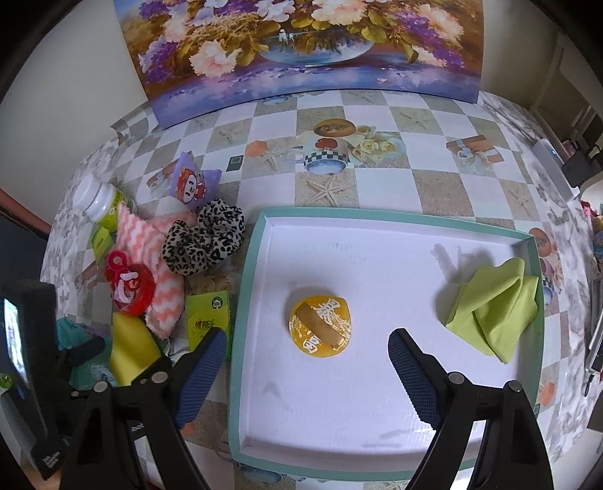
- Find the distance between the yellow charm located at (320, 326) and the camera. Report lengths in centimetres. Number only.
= 17.4
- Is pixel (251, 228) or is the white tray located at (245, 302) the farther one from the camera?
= pixel (251, 228)
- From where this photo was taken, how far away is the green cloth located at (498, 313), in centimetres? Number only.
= 14.9
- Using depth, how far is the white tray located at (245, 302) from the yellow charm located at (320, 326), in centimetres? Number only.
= 6.5
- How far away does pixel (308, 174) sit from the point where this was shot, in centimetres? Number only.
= 24.1
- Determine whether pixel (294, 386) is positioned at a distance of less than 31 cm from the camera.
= yes
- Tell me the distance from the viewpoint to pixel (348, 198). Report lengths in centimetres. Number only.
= 22.6
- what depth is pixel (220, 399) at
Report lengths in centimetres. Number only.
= 18.7
